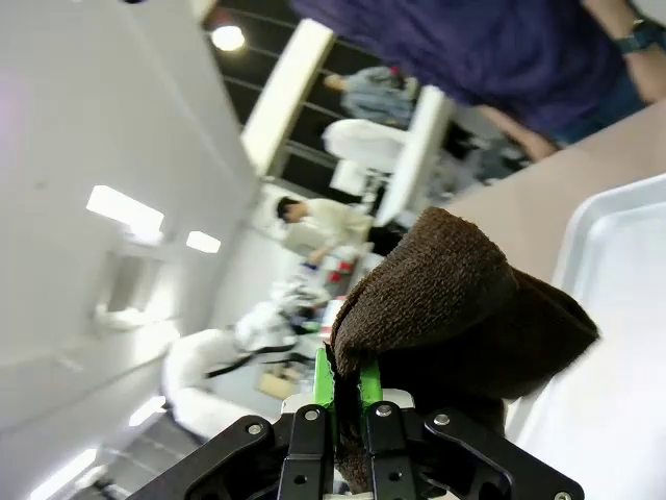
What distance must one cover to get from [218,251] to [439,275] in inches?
199.62

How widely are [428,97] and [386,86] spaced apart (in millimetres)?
1385

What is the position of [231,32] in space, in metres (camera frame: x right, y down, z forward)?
(-1.434, -3.154, 4.591)

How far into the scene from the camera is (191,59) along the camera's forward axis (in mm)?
2689

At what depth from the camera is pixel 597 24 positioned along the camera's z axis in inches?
15.18

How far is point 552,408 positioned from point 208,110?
3662 mm

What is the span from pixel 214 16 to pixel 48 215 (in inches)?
179.32

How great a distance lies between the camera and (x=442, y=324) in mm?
120

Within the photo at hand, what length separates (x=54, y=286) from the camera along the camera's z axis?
2.060m

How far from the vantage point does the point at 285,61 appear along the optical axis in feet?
16.681

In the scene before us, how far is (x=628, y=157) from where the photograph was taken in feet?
1.156

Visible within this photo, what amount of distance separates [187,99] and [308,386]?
103.68 inches

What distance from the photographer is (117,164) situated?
7.711 feet

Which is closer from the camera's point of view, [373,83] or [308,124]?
[373,83]

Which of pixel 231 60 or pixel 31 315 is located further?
pixel 231 60

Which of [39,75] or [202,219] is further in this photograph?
[202,219]

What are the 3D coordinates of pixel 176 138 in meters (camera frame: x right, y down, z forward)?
(-1.358, -1.030, 2.999)

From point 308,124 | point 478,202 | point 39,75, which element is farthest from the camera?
point 308,124

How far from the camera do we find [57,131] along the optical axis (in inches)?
65.77

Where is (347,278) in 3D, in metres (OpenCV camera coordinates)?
(0.088, 0.140, 2.492)

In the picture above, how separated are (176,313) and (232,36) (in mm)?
3800

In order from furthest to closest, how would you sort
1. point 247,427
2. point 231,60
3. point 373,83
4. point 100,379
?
point 231,60 → point 373,83 → point 100,379 → point 247,427

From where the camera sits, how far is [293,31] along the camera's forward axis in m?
5.057
